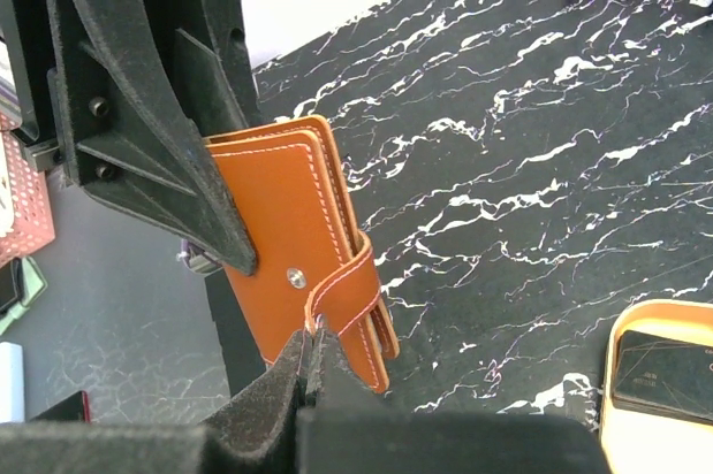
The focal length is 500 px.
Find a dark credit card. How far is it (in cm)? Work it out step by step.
Pixel: (682, 380)
Endpoints: (676, 417), (689, 343)
Span in pixels = √((689 - 676)² + (417 - 343)²) = 75 px
Actual span ≈ 5.8 cm
Depth = focal length × actual span / span in pixels = 500 × 5.8 / 75 = 38.7 cm
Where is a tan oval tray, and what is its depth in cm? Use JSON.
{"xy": [692, 468], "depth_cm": 37.1}
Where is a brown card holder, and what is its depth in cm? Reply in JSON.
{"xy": [312, 284], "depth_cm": 18.6}
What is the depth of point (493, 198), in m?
0.520
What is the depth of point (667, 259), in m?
0.436
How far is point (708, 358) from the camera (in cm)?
37.5
